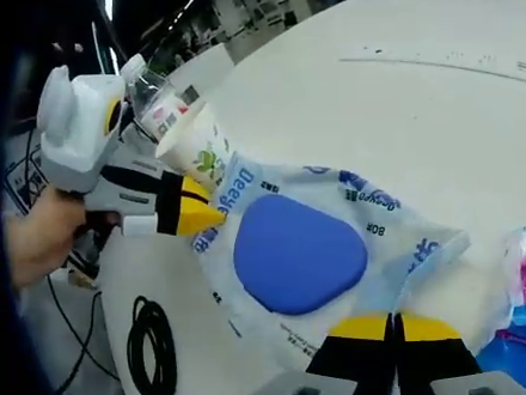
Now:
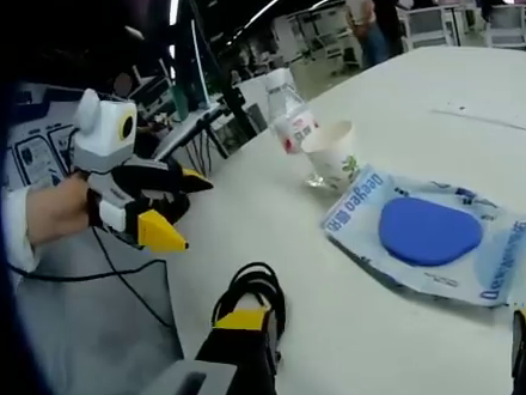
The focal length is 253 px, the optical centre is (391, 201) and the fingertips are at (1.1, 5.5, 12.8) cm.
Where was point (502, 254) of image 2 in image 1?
[394, 298]
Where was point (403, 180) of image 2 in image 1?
[274, 169]
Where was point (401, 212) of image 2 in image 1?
[262, 222]
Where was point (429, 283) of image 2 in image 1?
[282, 345]
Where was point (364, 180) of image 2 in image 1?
[231, 180]
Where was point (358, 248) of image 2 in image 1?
[216, 278]
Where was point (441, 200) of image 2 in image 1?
[316, 196]
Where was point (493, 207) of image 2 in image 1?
[386, 208]
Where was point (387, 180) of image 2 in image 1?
[257, 173]
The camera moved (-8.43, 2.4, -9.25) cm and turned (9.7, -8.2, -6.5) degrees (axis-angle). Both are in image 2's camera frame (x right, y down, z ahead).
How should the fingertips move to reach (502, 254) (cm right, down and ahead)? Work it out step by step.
Match in image 1: (394, 298)
Lens distortion: noticeable, but triangulation still works here
With the camera's turn undone = (394, 298) rotated by (-9.7, 8.2, 6.5) degrees = (418, 354)
Parallax in y = 354 - 254 = 100 px
Pixels from centre = 354 - 201 = 153 px
Depth = (focal length · move down - pixels from centre · move ahead) / parallax = (253 · 2.4 - 153 · (-9.25)) / 100 = (607.2 - (-1415.25)) / 100 = 2022.45 / 100 = 20.2 cm
Right of the camera ≈ 9.7 cm
Down from the camera ≈ 4.6 cm
From the fingertips = (right, down, depth) - fingertips = (9.7, 4.6, 20.2) - (1.1, 5.5, 12.8) = (8.6, -0.9, 7.4) cm
Is that point where the fingertips would close? no
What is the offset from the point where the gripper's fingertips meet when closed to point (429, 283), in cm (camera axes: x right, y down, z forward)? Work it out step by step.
Match in image 1: (282, 345)
Lens distortion: too large to triangulate
Depth ≈ 20.2 cm
Right of the camera ≈ 3.2 cm
Down from the camera ≈ 6.8 cm
From the fingertips = (right, down, depth) - fingertips = (3.2, 6.8, 20.2) - (1.1, 5.5, 12.8) = (2.1, 1.3, 7.4) cm
Is that point where the fingertips would close? no
